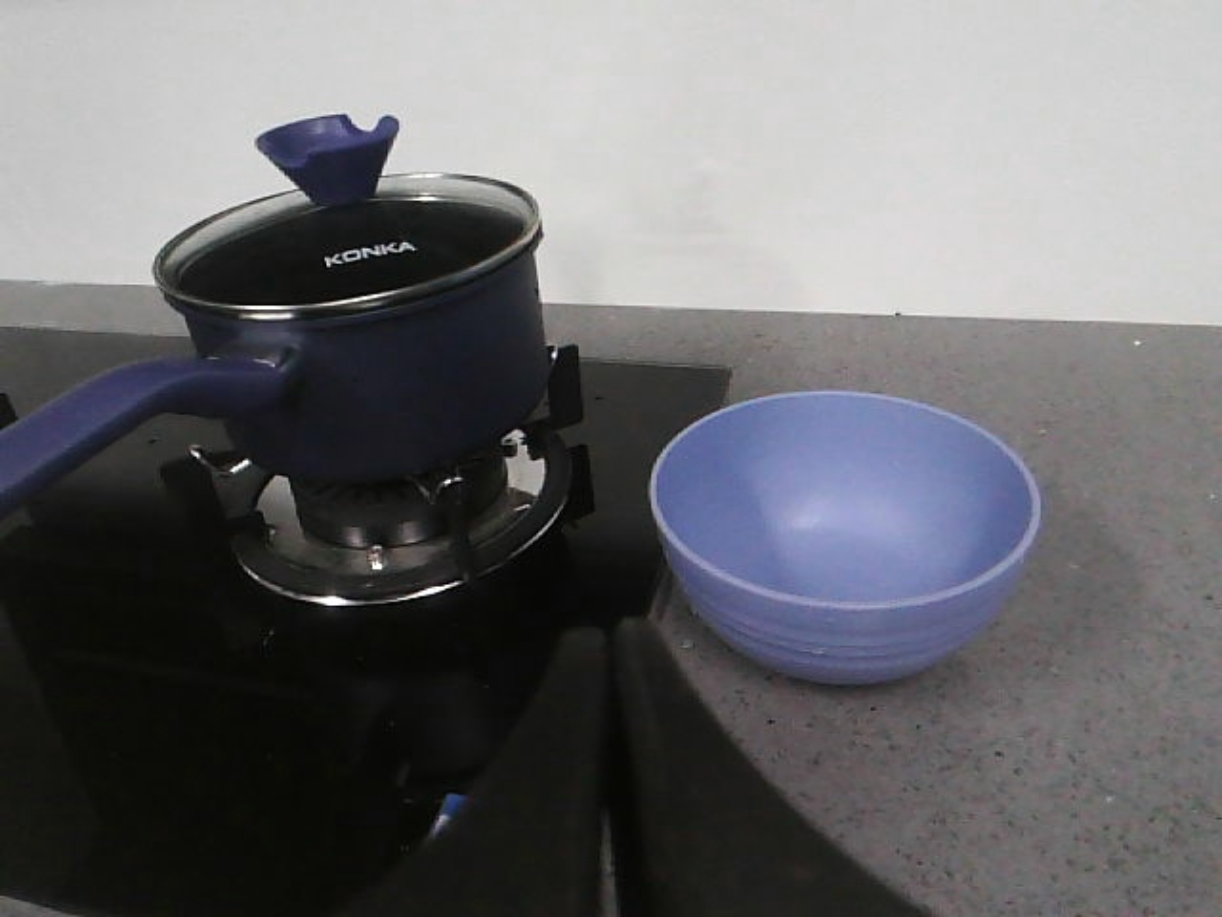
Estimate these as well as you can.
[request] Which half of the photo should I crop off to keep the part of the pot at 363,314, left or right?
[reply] right
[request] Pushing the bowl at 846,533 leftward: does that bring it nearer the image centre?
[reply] yes
